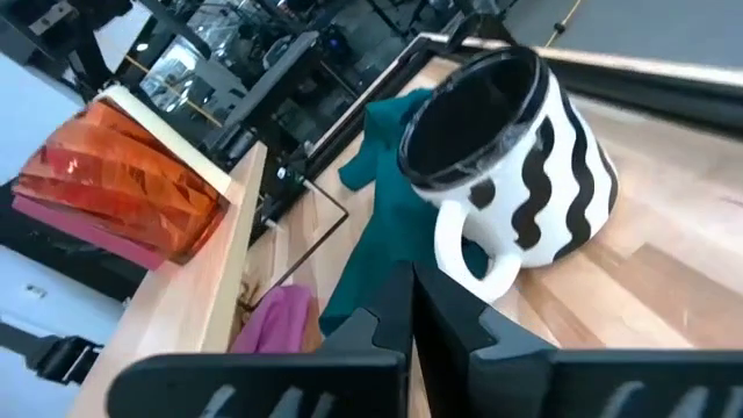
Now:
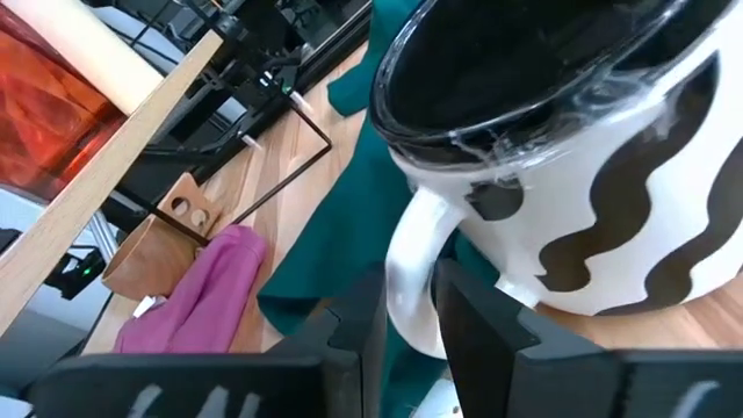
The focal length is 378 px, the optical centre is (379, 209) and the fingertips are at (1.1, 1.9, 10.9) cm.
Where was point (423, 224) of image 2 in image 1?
[451, 220]
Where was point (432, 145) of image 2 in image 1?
[446, 175]
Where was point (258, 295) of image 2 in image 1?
[319, 320]
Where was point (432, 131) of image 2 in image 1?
[445, 167]
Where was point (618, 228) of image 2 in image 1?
[541, 196]
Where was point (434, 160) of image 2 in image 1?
[449, 182]
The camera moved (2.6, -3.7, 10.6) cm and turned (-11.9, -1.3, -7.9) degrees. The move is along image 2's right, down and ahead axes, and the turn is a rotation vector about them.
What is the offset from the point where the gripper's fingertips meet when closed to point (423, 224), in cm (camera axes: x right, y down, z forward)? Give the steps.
In image 1: (451, 220)
Lens distortion: small
With the camera's turn undone = (451, 220) rotated by (11.9, 1.3, 7.9) degrees = (464, 152)
Disparity in y = 152 - 224 = -72 px
Pixels from centre = 152 - 209 = -57 px
Depth = (focal length * move down - pixels from centre * move ahead) / disparity = (378 * (-3.7) - (-57) * 10.6) / (-72) = (-1398.6 - (-604.2)) / (-72) = -794.4 / (-72) = 11.0 cm
Right of the camera = (x - centre x) * depth / focal length = (423 - 379) * 11.0 / 378 = 1.3 cm
Down from the camera = (y - centre y) * depth / focal length = (224 - 209) * 11.0 / 378 = 0.4 cm
Offset = (right, down, depth) - fingertips = (1.3, 0.4, 11.0) - (1.1, 1.9, 10.9) = (0.2, -1.5, 0.1) cm
Between the fingers? maybe
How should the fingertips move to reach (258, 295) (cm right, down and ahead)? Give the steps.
In image 1: (319, 320)
Lens distortion: small
With the camera's turn undone = (319, 320) rotated by (11.9, 1.3, 7.9) degrees = (321, 230)
Disparity in y = 230 - 295 = -65 px
Pixels from centre = 230 - 209 = 21 px
Depth = (focal length * move down - pixels from centre * move ahead) / disparity = (378 * (-3.7) - 21 * 10.6) / (-65) = (-1398.6 - 222.6) / (-65) = -1621.2 / (-65) = 24.9 cm
Right of the camera = (x - centre x) * depth / focal length = (258 - 379) * 24.9 / 378 = -8.0 cm
Down from the camera = (y - centre y) * depth / focal length = (295 - 209) * 24.9 / 378 = 5.7 cm
Offset = (right, down, depth) - fingertips = (-8.0, 5.7, 24.9) - (1.1, 1.9, 10.9) = (-9.1, 3.8, 14.0) cm
Between the fingers? no
